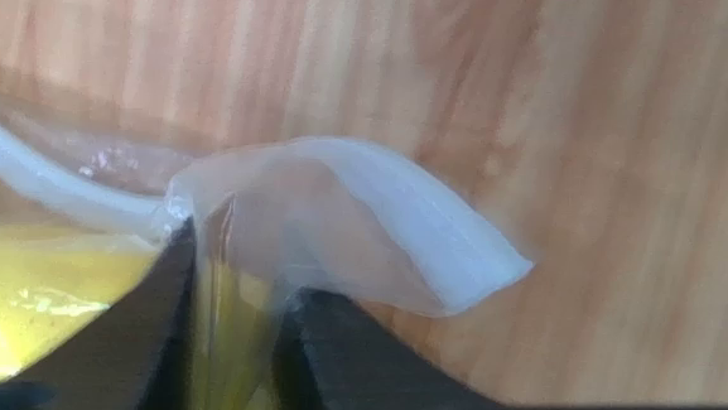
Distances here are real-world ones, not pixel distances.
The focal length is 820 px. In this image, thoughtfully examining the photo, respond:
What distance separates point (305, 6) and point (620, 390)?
9.8cm

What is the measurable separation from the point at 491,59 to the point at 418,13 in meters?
0.018

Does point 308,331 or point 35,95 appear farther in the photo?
point 35,95

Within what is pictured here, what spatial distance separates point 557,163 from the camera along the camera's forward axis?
0.160m

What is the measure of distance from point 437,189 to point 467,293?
0.021m

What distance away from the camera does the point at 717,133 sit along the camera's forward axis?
0.488 ft

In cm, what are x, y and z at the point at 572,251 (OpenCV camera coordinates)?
(3.8, 0.8, 16.1)

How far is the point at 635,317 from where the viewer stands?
0.520 ft

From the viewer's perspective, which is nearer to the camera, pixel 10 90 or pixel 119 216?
pixel 119 216

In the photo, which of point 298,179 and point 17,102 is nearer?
point 298,179

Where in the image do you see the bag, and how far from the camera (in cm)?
[355, 225], 16.6 cm

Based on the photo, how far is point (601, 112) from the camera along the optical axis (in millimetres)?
156

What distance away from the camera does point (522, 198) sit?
16.3cm

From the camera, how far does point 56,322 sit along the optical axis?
140mm

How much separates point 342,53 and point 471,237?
0.047 meters

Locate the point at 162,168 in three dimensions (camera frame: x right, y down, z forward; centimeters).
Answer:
(-4.9, -0.9, 19.4)

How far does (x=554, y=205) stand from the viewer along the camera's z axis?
6.34 inches

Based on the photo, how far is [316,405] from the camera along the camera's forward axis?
0.074 meters
